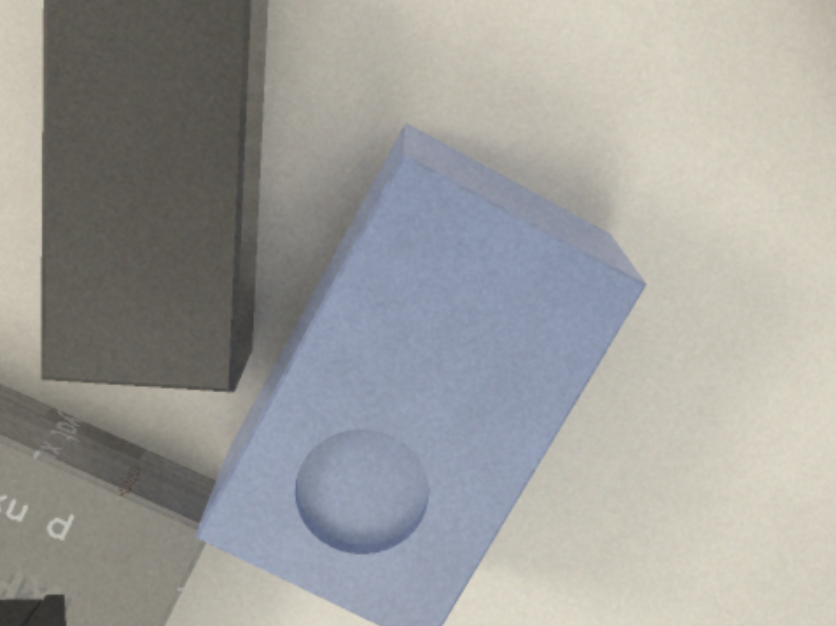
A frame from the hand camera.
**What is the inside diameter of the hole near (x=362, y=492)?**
1.8 cm

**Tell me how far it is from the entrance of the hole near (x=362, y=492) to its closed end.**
0.3 cm

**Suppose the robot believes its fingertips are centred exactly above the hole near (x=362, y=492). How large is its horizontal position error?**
1.3 cm

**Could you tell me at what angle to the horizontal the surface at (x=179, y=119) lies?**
0 deg

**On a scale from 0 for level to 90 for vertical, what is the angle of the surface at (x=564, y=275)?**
0 deg

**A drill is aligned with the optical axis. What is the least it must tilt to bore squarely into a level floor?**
15 deg

